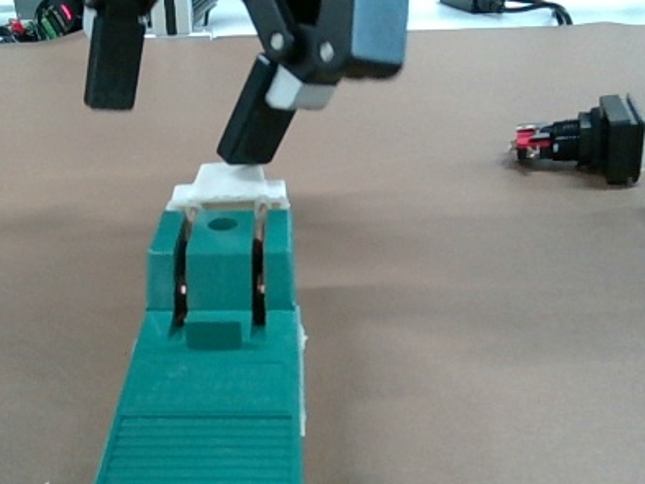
the switch at pixel (202, 427) depth from viewpoint: 0.135 meters.
the switch at pixel (202, 427) to pixel (491, 181) dist: 0.246 meters.
pixel (494, 253) depth beyond pixel (422, 342): 0.057 meters.
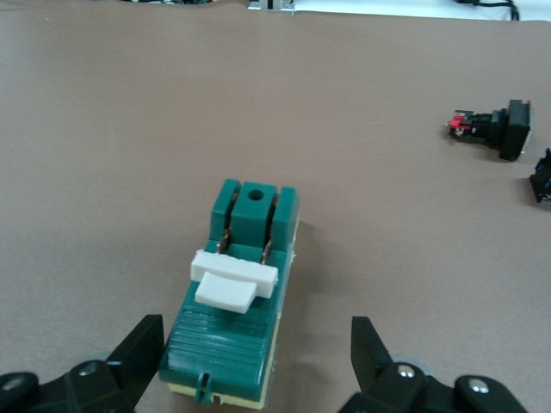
the switch at pixel (237, 331) depth from viewpoint: 0.143 meters.
pixel (522, 71) to the switch at pixel (237, 331) dist: 0.481 meters.
pixel (123, 208) depth beyond the white lever at pixel (230, 279): 0.092 meters.
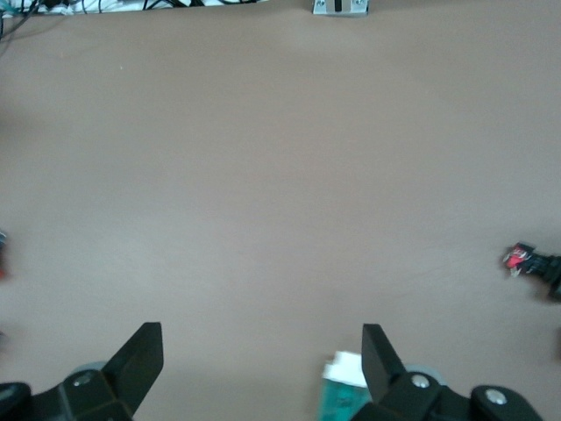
pixel (541, 168) depth from viewpoint: 0.389 meters.
pixel (507, 176) to pixel (394, 73) dist: 0.198 meters.
pixel (425, 24) depth beyond the load switch at pixel (346, 386): 0.164 meters.
